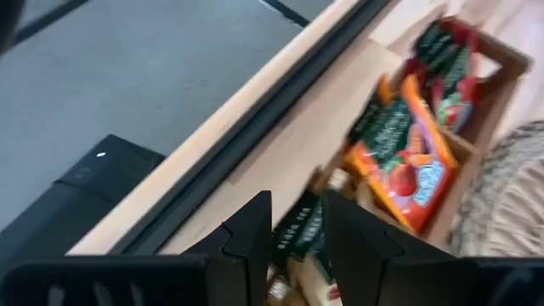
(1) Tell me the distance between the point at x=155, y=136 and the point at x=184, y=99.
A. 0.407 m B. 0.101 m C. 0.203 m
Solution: C
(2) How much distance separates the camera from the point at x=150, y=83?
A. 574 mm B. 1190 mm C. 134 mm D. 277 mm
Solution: B
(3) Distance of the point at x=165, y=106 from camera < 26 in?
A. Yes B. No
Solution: B
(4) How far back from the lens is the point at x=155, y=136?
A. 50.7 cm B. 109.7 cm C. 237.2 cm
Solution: B
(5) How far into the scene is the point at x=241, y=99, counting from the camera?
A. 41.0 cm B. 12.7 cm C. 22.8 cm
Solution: C
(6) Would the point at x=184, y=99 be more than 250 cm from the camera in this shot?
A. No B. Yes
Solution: A
